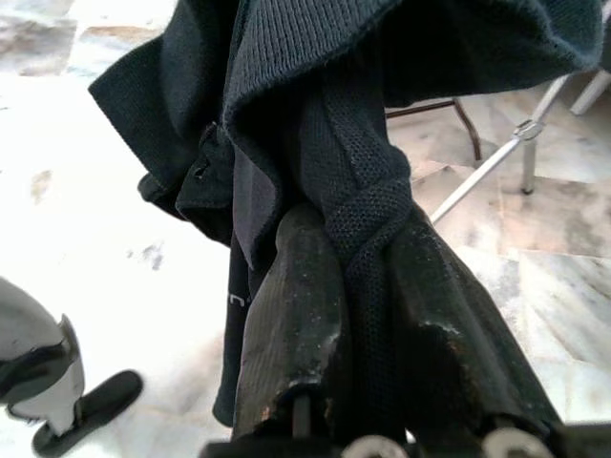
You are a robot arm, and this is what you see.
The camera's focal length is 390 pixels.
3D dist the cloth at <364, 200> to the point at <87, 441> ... 0.84 m.
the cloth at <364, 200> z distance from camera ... 0.07 m.
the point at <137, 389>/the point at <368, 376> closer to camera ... The point at <368, 376>.
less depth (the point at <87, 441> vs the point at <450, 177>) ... The point at <87, 441>.
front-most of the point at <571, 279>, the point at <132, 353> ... The point at <132, 353>.
